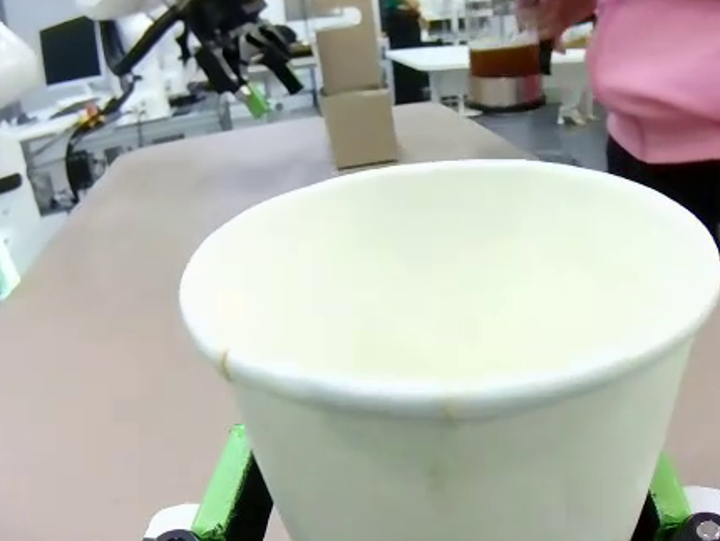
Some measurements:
the depth at pixel [714, 399]? Report lengths in inches. A rough figure will do. Just the number.

11

how far is it pixel [149, 123] to pixel [181, 459]
Report lengths in inches. A rough figure will do. Just the number.

84

In this picture, how far from the camera is pixel [181, 459]? Report lengths in inches. A rough figure will do. Just the number.

12

Which is more close to camera, pixel [178, 123] or pixel [473, 144]?

pixel [473, 144]

So is pixel [190, 417] further from the camera than 28 inches, would you say?

nope

Give me the depth of pixel [51, 180]. Report lengths in inches. A rough figure will do. Just the number.

94

What distance is pixel [149, 123] from the camera at? Report lengths in inches. A rough figure will do. Just the number.

87

Judging from the image, how far is pixel [178, 123] from pixel [51, 180]? Report lengths in inches. A rough figure will do. Just the number.

26

